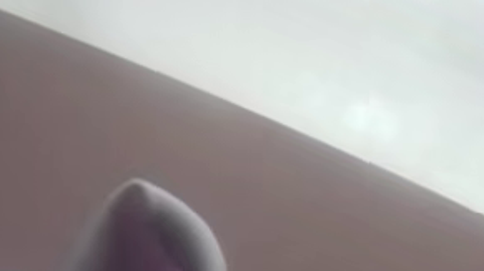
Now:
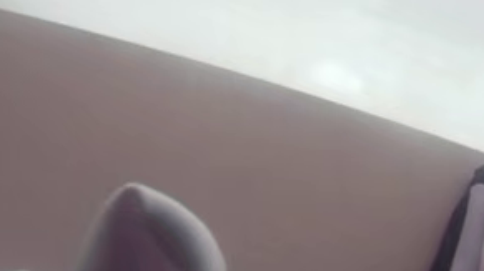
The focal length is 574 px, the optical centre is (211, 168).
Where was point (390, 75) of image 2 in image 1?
[473, 158]
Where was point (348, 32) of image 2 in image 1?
[438, 110]
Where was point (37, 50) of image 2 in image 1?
[112, 92]
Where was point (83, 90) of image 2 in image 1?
[161, 145]
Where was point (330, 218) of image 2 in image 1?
out of view
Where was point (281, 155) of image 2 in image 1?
[369, 243]
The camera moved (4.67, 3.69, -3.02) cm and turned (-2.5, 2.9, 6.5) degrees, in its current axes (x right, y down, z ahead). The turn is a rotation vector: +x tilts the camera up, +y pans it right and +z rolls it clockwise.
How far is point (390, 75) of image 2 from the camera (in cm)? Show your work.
In image 1: (473, 158)
Lens distortion: too large to triangulate
Estimated depth ≈ 59.7 cm
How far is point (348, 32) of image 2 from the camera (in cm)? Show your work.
In image 1: (438, 110)
Lens distortion: too large to triangulate
Estimated depth ≈ 57.9 cm
